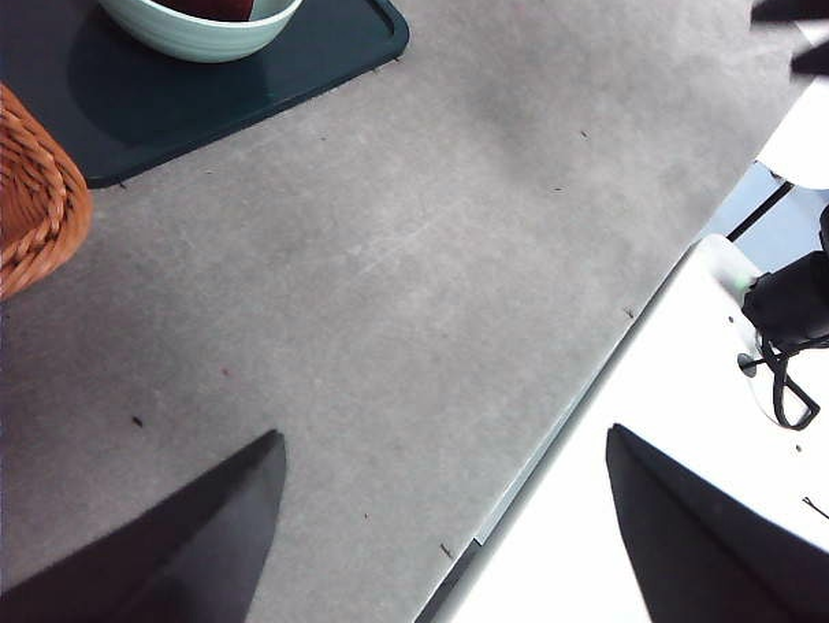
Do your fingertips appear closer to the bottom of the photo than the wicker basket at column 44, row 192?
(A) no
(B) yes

(B) yes

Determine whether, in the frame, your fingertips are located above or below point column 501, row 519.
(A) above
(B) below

(A) above

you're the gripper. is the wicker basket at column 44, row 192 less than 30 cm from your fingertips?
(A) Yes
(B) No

(A) Yes

